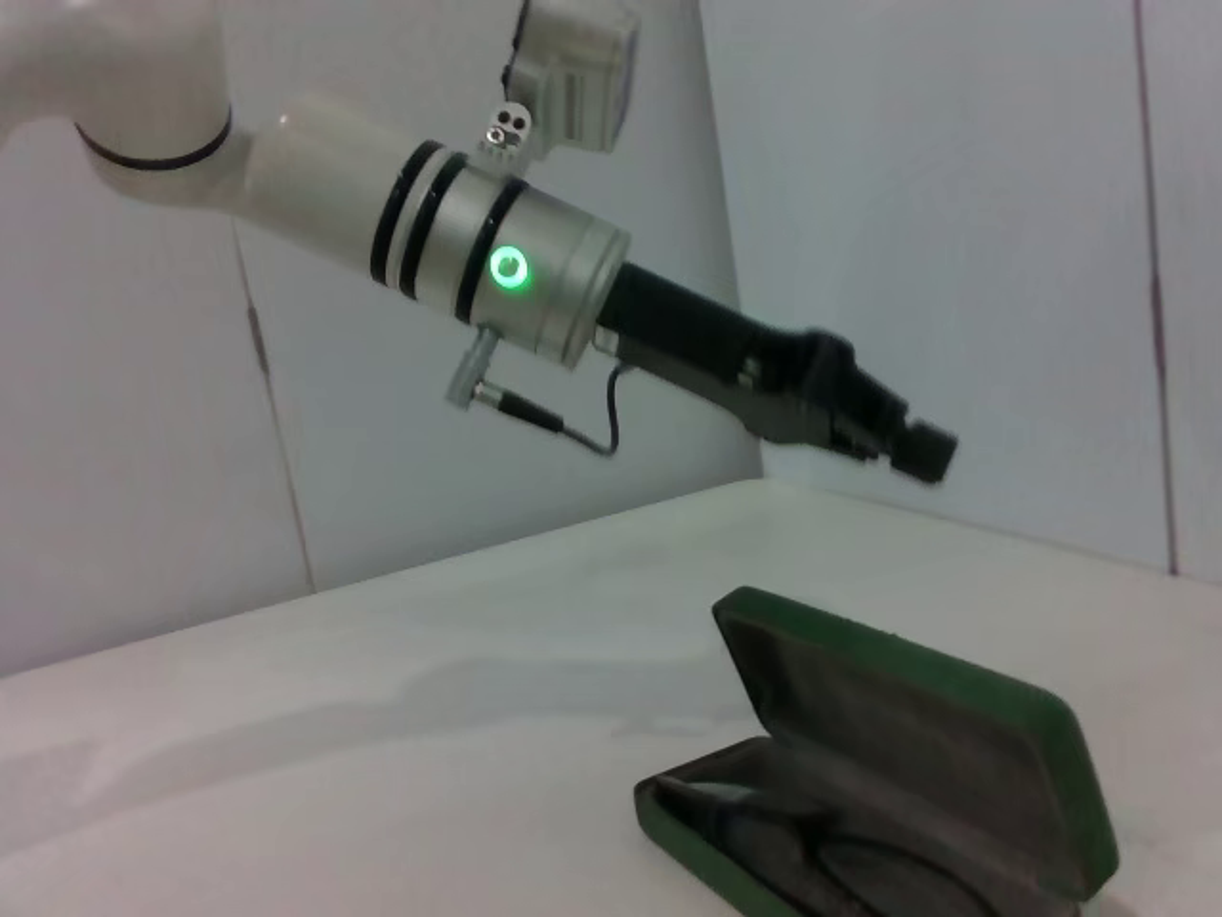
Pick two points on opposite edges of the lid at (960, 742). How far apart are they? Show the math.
Actual span ≈ 15.5 cm
Endpoints: (714, 607), (1111, 825)
Span in the image = √((1111 − 714)² + (825 − 607)²) = 453 px
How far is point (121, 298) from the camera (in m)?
0.722
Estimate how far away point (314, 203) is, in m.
0.394
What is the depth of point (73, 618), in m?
0.751
